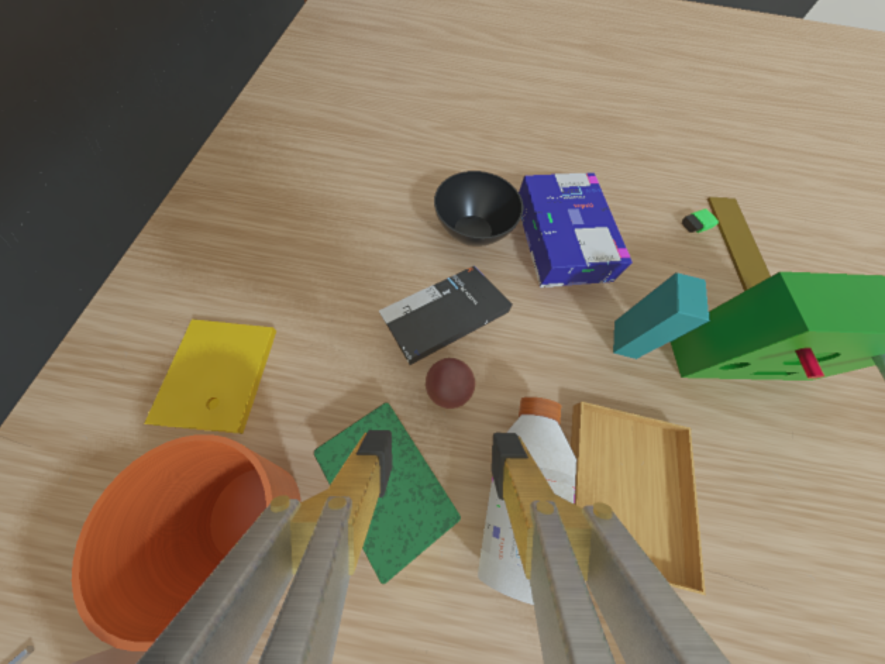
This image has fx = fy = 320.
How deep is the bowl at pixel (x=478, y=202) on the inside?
1.5 in
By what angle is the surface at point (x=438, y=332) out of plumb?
75°
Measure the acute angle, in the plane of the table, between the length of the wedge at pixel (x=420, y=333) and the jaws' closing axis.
32°
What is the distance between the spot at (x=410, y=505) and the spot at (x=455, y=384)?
3.4 in
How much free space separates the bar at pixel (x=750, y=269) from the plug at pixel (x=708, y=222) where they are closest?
0.4 in
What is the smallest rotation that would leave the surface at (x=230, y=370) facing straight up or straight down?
0°
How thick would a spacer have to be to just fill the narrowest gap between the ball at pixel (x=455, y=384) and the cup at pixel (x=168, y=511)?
4.3 in
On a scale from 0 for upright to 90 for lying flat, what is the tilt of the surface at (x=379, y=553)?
90°
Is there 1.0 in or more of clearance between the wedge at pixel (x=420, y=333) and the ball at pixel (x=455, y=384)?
no
